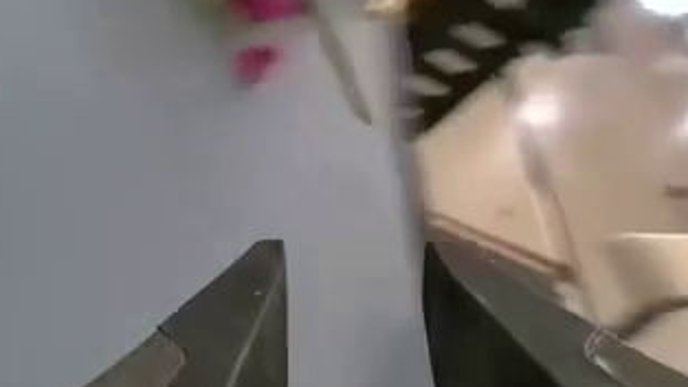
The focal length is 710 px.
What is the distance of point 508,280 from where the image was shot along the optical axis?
9.2cm

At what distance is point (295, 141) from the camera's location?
16.88 inches

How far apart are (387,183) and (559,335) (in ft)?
1.28

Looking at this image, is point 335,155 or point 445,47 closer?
point 335,155

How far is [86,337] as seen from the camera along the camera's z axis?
278mm

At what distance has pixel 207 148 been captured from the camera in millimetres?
379

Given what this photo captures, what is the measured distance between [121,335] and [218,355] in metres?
0.24

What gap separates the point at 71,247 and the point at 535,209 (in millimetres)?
2170

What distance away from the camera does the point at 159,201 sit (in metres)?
0.34

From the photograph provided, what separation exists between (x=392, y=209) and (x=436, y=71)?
36.6cm

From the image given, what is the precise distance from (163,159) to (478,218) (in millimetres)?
1808

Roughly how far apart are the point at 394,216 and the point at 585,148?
8.498ft

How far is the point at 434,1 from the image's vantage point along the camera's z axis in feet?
2.35

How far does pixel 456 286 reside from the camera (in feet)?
0.30

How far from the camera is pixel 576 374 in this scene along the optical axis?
6.8 centimetres

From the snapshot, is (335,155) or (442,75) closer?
(335,155)

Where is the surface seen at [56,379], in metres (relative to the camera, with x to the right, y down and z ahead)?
(-0.107, 0.069, 0.261)

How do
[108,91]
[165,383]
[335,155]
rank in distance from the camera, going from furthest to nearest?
[335,155] > [108,91] > [165,383]

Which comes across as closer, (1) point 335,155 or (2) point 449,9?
(1) point 335,155

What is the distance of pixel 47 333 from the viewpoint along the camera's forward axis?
10.55 inches

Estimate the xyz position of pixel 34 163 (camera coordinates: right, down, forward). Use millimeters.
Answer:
(-137, -13, 304)

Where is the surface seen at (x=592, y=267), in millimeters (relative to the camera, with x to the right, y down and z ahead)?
(792, 233, 2371)

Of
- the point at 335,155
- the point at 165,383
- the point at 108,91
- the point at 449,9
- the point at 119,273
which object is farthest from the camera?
the point at 449,9
